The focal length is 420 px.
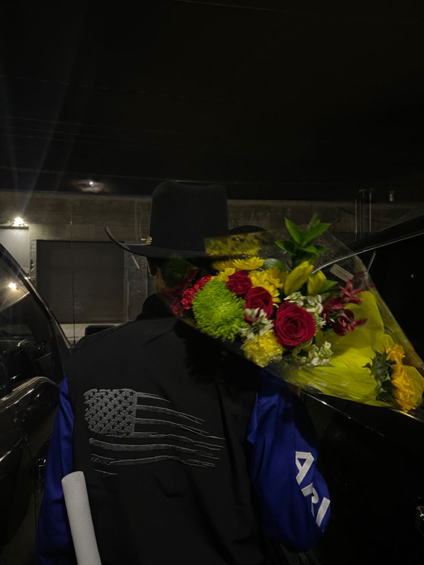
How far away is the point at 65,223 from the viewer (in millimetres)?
7594

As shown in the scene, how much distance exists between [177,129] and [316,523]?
16.5 feet

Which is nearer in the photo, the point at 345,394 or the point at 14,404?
the point at 345,394

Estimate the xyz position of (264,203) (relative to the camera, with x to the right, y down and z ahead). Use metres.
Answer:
(1.00, -1.50, 7.98)

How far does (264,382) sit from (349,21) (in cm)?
346

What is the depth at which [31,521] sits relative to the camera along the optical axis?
1.25 m

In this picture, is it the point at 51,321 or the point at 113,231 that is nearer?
the point at 51,321

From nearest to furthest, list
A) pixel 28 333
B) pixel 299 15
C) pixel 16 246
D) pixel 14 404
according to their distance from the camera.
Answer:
pixel 14 404
pixel 28 333
pixel 299 15
pixel 16 246

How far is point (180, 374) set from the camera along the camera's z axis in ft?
2.92

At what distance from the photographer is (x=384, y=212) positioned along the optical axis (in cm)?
802

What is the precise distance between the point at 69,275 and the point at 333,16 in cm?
596

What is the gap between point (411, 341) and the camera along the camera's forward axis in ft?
4.88

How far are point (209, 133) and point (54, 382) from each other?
425cm

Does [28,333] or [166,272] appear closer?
[166,272]

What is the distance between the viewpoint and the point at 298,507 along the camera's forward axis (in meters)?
0.86

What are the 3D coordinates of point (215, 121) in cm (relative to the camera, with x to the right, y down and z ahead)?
(4, -194, 507)

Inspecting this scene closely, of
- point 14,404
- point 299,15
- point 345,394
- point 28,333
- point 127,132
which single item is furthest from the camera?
point 127,132

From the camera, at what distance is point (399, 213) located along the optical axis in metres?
8.05

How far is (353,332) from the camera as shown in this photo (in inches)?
35.2

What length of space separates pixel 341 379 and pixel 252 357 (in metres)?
0.20

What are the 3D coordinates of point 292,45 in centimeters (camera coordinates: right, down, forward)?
(70, -205, 365)

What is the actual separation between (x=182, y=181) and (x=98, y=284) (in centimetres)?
236

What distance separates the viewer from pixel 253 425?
88 cm
